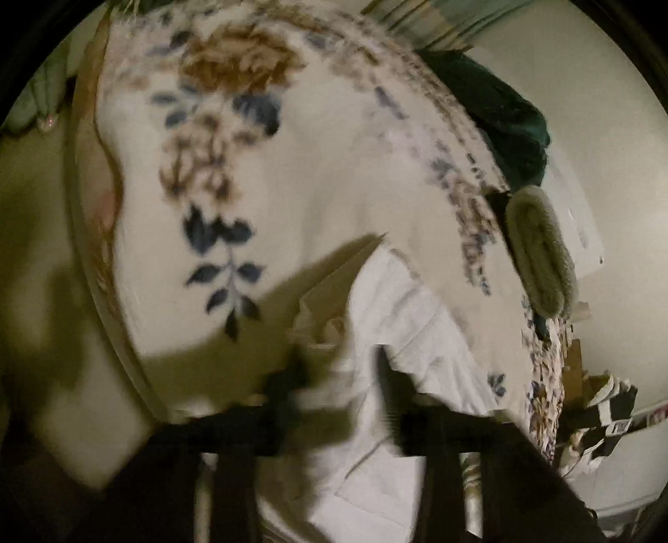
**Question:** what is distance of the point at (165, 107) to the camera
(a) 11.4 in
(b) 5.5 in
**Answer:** b

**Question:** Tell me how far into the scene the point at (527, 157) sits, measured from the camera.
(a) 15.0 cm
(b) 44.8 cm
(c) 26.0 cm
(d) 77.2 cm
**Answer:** d

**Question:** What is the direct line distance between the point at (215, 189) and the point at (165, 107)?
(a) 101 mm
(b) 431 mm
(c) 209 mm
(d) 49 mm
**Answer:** a

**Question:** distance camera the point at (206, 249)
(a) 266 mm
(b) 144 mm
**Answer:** b

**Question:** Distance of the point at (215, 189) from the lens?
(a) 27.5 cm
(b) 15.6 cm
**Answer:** b

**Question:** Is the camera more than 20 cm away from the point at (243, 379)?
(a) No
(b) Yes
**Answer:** a

